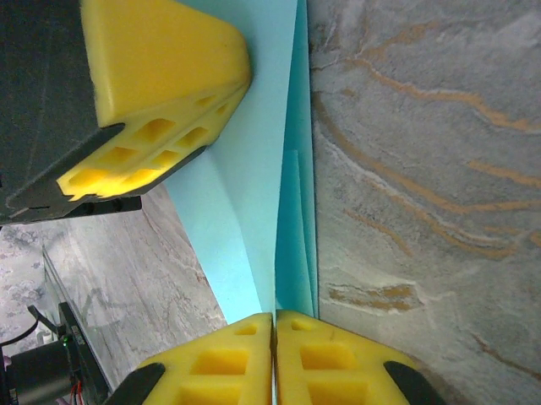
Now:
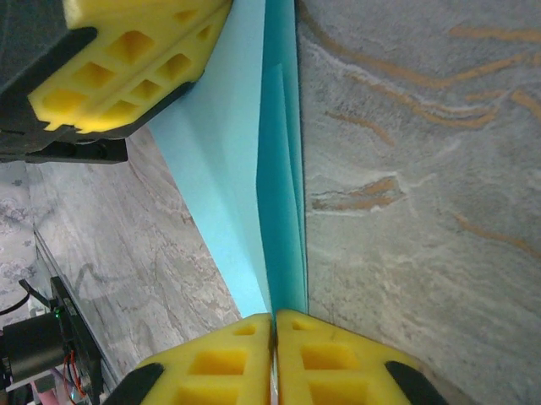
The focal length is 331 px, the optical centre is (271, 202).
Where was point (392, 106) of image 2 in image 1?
[411, 220]
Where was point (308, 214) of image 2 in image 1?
[324, 301]
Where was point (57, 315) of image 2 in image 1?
[64, 344]
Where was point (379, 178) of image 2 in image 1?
[398, 284]
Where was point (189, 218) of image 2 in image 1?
[203, 277]
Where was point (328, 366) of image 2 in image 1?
on the gripper
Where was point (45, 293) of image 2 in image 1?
[52, 317]
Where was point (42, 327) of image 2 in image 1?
[50, 356]
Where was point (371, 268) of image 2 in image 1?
hidden
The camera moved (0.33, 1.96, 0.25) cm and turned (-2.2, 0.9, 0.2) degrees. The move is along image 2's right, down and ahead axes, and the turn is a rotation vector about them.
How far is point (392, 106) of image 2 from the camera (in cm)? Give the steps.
Same point in image 1: (411, 220)
Lens distortion: small
With the camera's turn undone = (411, 220) rotated by (2.2, -0.9, -0.2) degrees = (405, 207)
Shift in y = 207 - 106 = 101 px
Pixels from centre = 207 - 202 = 5 px
Depth = (focal length · move down - pixels from centre · move ahead) / shift = (331 · 1.96 - 5 · 0.25) / 101 = (648.76 - 1.25) / 101 = 647.51 / 101 = 6.4 cm
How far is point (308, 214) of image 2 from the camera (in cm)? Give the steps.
Same point in image 1: (324, 301)
Lens distortion: small
With the camera's turn undone = (324, 301) rotated by (2.2, -0.9, -0.2) degrees = (318, 287)
Shift in y = 287 - 214 = 73 px
Pixels from centre = 287 - 202 = 85 px
Depth = (focal length · move down - pixels from centre · move ahead) / shift = (331 · 1.96 - 85 · 0.25) / 73 = (648.76 - 21.25) / 73 = 627.51 / 73 = 8.6 cm
